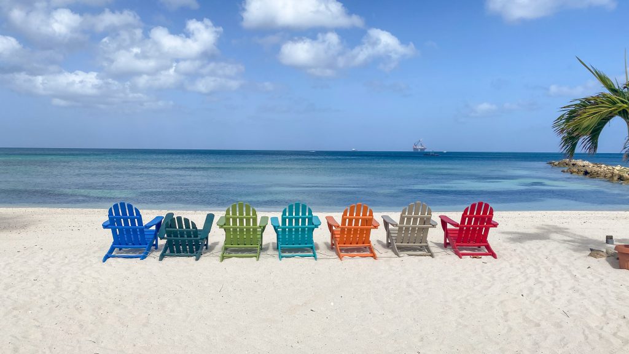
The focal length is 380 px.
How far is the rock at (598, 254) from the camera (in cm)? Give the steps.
Endpoints: (588, 253), (607, 255)
Actual size ≈ 34.6 cm
Apparent size = √((607 − 588)² + (255 − 253)²) = 19 px
Distance = focal length × actual size / apparent size = 380 × 34.6 / 19 = 692.0 cm
